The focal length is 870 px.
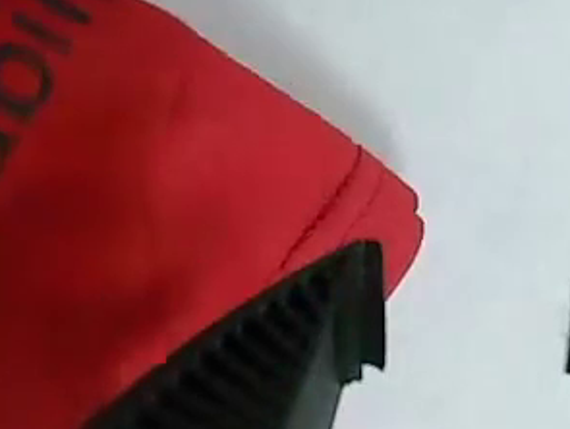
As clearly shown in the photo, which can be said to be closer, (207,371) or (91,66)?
(207,371)

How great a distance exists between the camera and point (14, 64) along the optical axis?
168mm

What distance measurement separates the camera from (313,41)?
195 mm

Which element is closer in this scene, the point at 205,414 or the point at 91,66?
the point at 205,414

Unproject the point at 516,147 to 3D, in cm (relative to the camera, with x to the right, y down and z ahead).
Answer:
(5.5, -1.6, 20.2)

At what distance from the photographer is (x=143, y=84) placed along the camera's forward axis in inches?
6.62

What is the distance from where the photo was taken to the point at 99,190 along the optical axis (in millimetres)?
171

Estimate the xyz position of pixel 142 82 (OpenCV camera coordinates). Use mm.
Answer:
(-26, -25, 168)

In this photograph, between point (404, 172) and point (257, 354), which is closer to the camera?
point (257, 354)

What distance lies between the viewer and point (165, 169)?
170mm

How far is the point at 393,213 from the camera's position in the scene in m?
0.188

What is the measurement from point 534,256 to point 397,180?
4.4 cm

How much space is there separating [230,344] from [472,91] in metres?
0.110

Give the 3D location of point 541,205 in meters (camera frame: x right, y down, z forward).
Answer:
(0.062, -0.002, 0.204)

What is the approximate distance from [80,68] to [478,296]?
0.104m

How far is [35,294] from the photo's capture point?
0.173 meters

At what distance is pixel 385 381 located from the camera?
21.0cm

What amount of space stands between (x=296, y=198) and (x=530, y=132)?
0.208 feet

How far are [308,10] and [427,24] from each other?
2.8 cm

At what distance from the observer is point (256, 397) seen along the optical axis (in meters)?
0.102
